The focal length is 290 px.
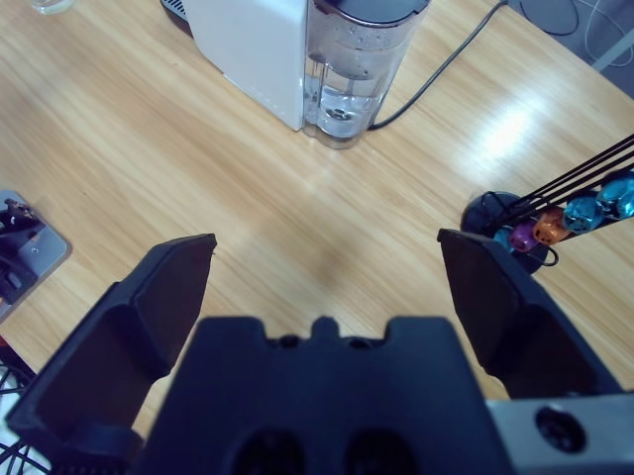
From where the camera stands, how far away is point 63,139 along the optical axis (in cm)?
34.0

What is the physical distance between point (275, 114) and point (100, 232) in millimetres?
243

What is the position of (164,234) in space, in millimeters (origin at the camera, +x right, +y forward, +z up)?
(-178, 327, 19)

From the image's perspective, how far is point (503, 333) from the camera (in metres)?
0.078

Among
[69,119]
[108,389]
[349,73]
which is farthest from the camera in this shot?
[69,119]

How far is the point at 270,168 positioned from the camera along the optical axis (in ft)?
1.176

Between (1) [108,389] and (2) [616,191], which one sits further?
(2) [616,191]

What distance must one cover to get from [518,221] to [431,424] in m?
0.336

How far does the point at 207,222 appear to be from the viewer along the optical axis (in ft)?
1.097

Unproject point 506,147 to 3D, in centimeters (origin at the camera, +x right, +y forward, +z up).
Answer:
(24.8, 40.0, 14.1)

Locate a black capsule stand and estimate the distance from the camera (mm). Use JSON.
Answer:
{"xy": [478, 214], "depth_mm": 363}

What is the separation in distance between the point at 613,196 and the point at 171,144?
42.8 centimetres

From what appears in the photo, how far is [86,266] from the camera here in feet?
1.016

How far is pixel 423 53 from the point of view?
1.391ft

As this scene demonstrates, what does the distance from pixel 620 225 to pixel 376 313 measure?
0.364 meters

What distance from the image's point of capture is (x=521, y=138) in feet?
1.334

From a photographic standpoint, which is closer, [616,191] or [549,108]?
[616,191]

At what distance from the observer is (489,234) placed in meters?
0.350
